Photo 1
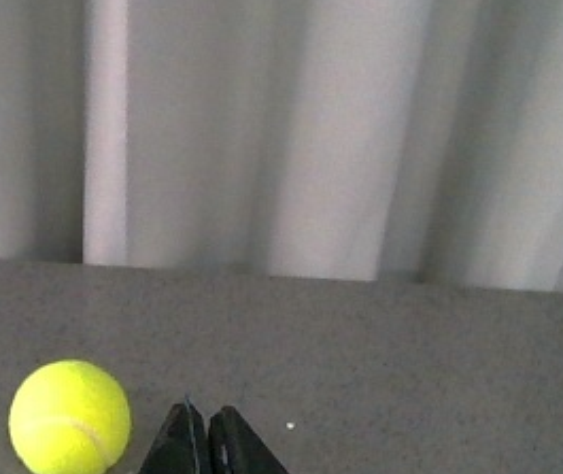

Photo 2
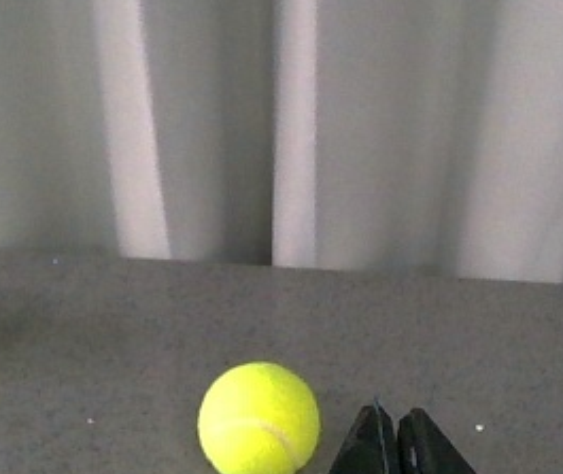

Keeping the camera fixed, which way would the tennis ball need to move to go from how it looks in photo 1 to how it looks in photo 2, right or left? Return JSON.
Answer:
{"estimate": "right"}
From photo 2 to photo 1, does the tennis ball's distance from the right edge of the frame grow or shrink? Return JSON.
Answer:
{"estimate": "grow"}
